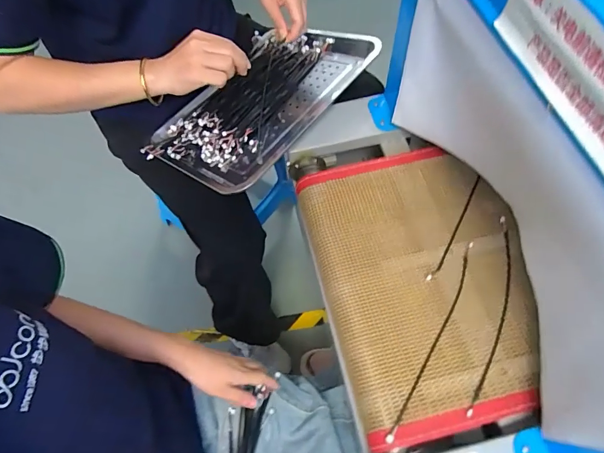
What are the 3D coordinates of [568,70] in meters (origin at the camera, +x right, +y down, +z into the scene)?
(0.196, -0.115, 0.282)

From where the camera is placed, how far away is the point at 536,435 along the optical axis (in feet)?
1.372

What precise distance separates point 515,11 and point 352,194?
0.319m

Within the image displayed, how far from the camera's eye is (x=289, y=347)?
1017mm

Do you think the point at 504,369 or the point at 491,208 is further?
the point at 491,208

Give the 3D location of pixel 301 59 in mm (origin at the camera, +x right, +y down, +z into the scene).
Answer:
(-2, -316, 726)

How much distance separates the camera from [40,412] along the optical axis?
10.54 inches

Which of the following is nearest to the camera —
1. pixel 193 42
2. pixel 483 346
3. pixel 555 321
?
pixel 555 321

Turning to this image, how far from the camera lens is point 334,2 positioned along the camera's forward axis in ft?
6.419

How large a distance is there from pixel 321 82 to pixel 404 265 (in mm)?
368

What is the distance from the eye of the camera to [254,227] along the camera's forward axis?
0.751 metres

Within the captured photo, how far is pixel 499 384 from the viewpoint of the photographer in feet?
1.507

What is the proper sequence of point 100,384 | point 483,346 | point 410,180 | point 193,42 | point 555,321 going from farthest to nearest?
1. point 410,180
2. point 193,42
3. point 483,346
4. point 555,321
5. point 100,384

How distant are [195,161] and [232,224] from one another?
0.145 m

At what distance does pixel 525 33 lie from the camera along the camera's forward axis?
0.312 metres

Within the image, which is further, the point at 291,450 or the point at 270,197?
the point at 270,197

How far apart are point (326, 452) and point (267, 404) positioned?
0.110 metres

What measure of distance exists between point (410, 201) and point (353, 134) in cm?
15.0

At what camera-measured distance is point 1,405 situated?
24.9cm

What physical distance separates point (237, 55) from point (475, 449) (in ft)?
1.919

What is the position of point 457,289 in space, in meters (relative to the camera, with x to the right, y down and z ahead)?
(0.209, 0.085, 0.514)

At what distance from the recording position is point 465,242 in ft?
1.779

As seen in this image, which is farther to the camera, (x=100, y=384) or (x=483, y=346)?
(x=483, y=346)
